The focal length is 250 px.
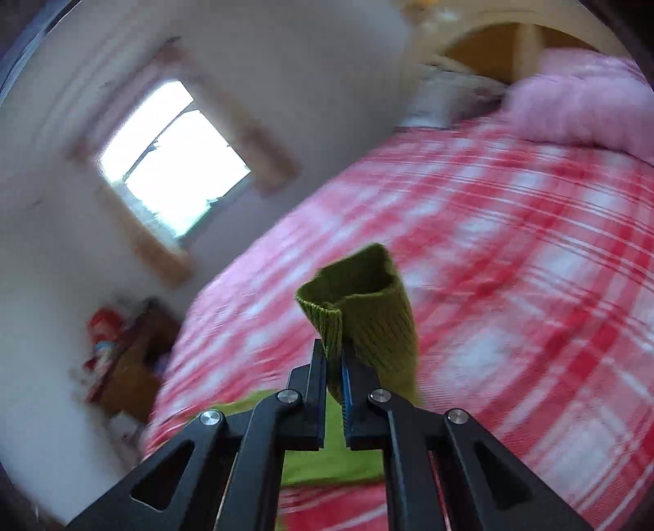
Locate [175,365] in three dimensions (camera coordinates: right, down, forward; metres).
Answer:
(-0.637, 0.352, 0.860)

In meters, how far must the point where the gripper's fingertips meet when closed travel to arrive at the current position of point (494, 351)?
0.228

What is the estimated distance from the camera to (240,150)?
1728mm

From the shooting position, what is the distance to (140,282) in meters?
2.004

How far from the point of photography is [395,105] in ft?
5.838

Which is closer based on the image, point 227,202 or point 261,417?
point 261,417

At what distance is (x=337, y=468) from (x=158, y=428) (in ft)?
2.300

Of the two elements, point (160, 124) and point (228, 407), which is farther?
point (160, 124)

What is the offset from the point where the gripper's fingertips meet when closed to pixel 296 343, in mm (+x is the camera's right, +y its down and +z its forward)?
(-68, 91, 368)

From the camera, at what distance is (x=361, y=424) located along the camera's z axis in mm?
69

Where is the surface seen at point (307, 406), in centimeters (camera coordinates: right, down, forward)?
(-0.7, 4.3, 7.7)

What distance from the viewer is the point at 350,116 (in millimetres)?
1824

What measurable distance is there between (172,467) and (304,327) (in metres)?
0.479

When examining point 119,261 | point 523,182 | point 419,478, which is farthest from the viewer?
point 119,261

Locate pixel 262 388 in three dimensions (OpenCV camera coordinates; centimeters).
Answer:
(-13.2, 21.2, 45.4)

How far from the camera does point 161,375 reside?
1661 millimetres

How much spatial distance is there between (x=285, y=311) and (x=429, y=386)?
0.424 m

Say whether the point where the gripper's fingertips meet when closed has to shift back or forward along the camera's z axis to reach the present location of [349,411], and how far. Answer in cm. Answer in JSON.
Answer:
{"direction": "back", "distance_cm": 5.4}

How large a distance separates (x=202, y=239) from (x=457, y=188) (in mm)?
2107

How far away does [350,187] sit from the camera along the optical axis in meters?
1.074

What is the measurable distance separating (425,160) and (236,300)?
2.893ft

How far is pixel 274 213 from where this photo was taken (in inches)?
82.55

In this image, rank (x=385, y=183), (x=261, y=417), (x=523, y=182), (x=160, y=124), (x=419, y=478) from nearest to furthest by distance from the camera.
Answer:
(x=419, y=478)
(x=261, y=417)
(x=523, y=182)
(x=385, y=183)
(x=160, y=124)

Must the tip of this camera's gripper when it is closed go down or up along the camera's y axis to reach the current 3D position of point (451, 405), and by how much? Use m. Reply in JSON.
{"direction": "down", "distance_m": 0.104}

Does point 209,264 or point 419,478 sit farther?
point 209,264

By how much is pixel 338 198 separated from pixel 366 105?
1.413 m

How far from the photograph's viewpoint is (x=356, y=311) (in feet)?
0.375
